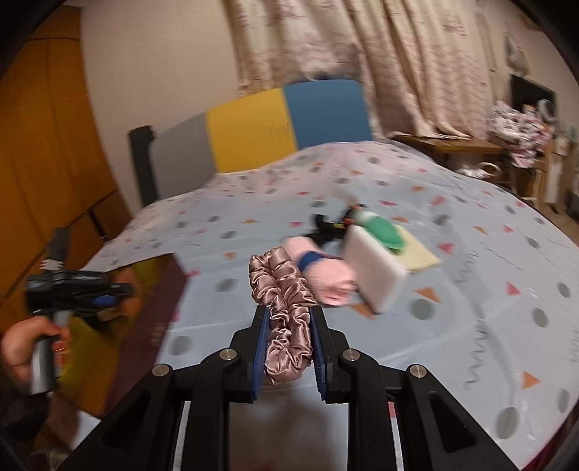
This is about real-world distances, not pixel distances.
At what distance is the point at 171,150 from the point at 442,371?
48.92 inches

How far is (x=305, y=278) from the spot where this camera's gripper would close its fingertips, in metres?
0.14

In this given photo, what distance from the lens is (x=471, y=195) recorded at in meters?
0.36

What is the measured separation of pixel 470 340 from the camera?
0.513 feet

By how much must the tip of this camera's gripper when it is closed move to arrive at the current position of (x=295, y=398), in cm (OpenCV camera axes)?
(0.6, 9.1, 3.6)

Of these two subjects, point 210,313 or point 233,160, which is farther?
point 233,160

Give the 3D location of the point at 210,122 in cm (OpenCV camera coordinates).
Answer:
(-36.6, -61.8, 87.8)

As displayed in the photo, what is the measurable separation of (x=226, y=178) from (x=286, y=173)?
0.28m

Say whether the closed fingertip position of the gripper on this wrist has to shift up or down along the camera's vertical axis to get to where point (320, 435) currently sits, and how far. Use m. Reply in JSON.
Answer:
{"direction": "down", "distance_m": 0.109}

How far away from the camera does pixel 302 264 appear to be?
277 mm

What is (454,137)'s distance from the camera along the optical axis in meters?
0.78

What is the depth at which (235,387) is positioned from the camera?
6.4 centimetres

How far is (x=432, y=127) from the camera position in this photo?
823mm

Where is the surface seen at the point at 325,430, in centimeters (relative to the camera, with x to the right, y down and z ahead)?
(3.0, 14.2, 13.6)

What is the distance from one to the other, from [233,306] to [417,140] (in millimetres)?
1006

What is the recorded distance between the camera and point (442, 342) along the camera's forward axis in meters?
0.17

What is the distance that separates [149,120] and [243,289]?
1.37 metres

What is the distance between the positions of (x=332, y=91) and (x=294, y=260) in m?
0.94

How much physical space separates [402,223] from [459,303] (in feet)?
0.62

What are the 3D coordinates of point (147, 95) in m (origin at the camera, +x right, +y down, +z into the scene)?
(-0.863, -0.965, 0.905)

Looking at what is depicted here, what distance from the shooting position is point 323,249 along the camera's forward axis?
34.2 centimetres

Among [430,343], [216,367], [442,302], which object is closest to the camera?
[216,367]

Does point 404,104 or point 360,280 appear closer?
point 360,280

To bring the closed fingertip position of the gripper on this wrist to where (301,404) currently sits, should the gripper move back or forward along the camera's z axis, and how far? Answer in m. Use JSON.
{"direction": "forward", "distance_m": 0.031}

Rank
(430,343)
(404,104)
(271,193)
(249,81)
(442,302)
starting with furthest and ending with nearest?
(249,81) → (404,104) → (271,193) → (442,302) → (430,343)

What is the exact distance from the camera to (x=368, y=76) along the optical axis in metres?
0.81

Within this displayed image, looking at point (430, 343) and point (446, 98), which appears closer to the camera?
point (430, 343)
